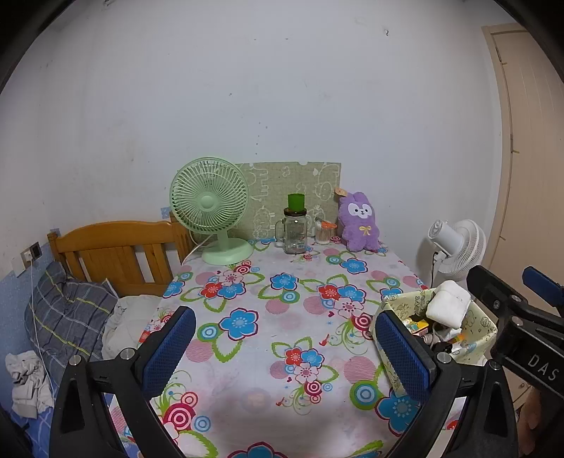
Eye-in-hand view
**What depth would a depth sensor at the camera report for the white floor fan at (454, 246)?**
Roughly 69.5cm from the viewpoint.

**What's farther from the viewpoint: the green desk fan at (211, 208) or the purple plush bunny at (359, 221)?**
The purple plush bunny is further.

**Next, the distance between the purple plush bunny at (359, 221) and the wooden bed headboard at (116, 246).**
~97.8cm

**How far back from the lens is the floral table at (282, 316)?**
The floral table at (282, 316) sits about 44.0cm away.

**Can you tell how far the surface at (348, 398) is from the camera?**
The camera is 26.1cm from the surface at (348, 398).

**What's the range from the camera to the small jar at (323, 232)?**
It's 74.4cm away.

